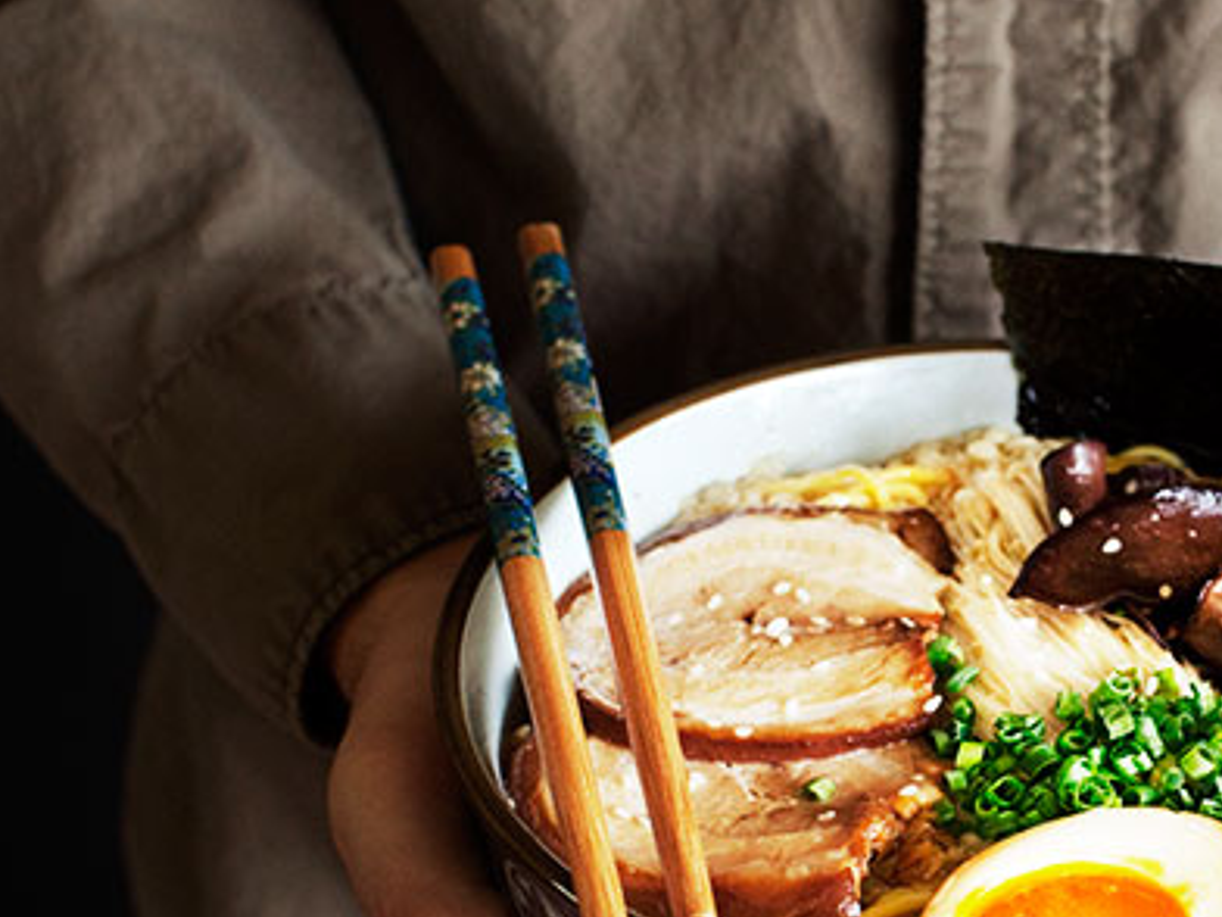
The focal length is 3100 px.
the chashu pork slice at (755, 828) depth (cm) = 53.2
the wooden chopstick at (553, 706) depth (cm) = 49.9
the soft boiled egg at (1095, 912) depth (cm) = 50.8
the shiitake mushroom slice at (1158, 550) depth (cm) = 56.7
